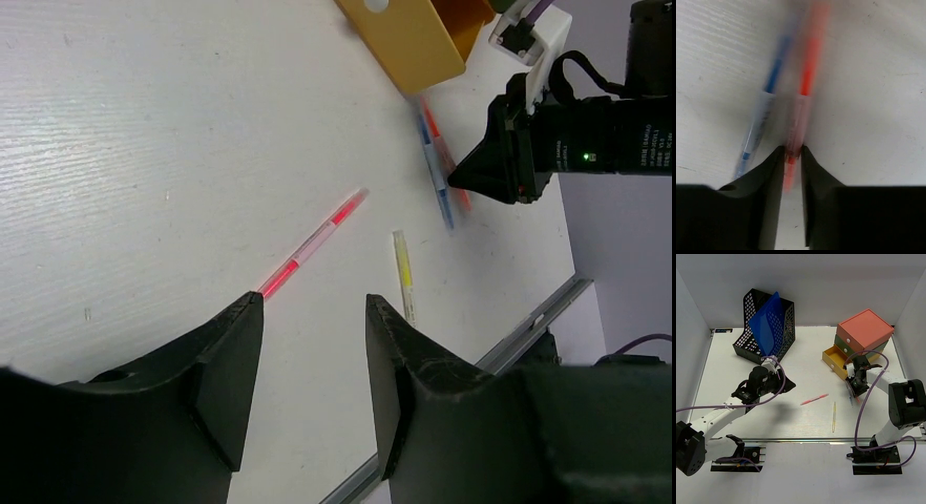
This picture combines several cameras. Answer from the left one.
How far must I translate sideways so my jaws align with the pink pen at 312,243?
0.8 cm left, roughly.
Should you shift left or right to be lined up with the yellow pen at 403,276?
Right.
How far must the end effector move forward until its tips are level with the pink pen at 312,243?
Around 13.1 cm forward.
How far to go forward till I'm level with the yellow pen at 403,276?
About 15.0 cm, forward only.
